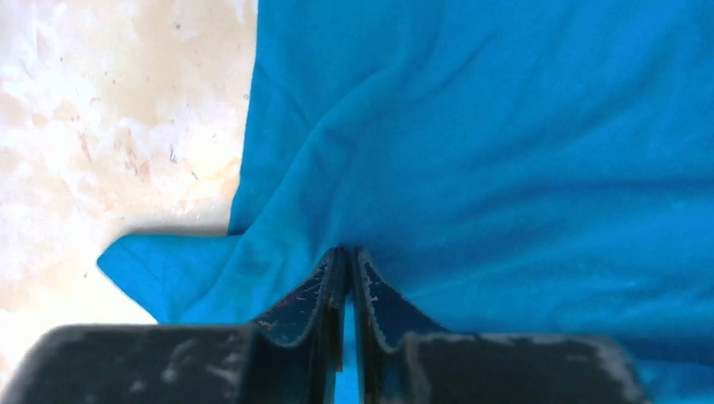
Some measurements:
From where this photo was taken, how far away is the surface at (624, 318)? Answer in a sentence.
It's 143 millimeters away.
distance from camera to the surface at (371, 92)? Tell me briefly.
131 millimeters from the camera.
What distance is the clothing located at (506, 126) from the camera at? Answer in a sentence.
I'd estimate 132 millimeters.
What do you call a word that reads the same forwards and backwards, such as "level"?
A word that reads the same in both directions is called a palindrome.
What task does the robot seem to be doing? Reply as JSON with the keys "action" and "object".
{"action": "grasping or arranging", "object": "blue cloth"}
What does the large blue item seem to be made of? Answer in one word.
Fabric
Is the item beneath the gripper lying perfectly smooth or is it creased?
It is creased, with several soft folds running across it.
